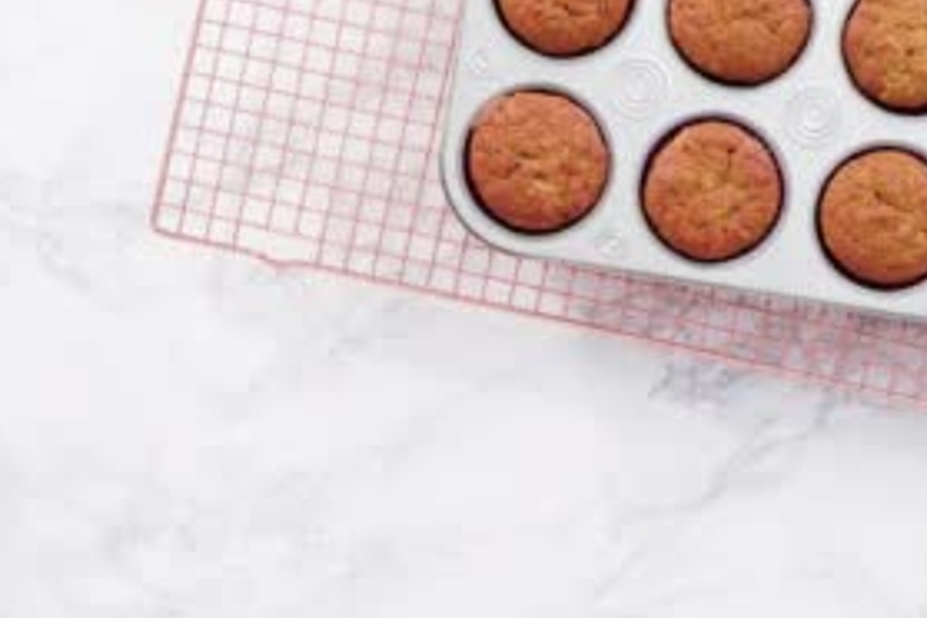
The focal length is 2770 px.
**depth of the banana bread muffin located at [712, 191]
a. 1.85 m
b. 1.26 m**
b

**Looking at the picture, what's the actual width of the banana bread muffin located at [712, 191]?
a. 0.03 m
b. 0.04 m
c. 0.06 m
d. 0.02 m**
c

